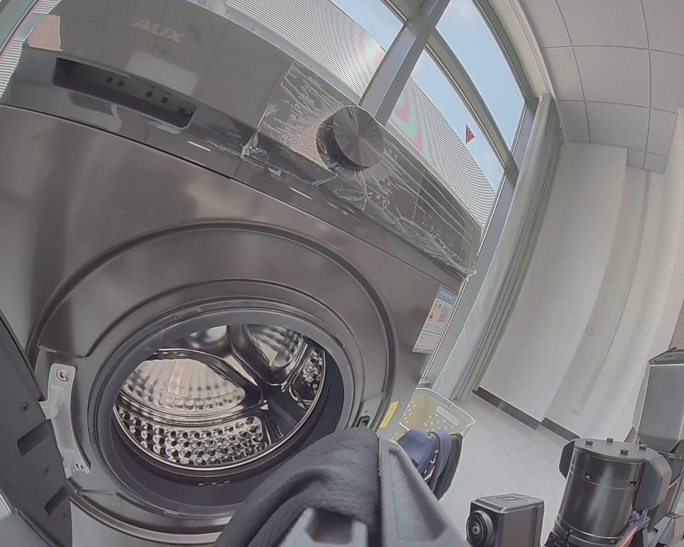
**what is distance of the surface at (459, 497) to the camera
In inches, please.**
Roughly 28.5 inches

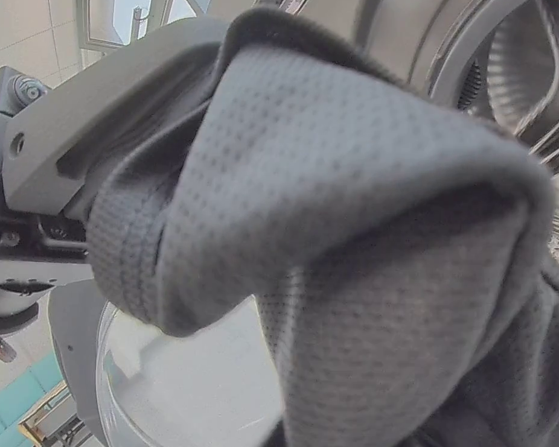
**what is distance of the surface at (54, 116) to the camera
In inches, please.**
Roughly 2.6 inches

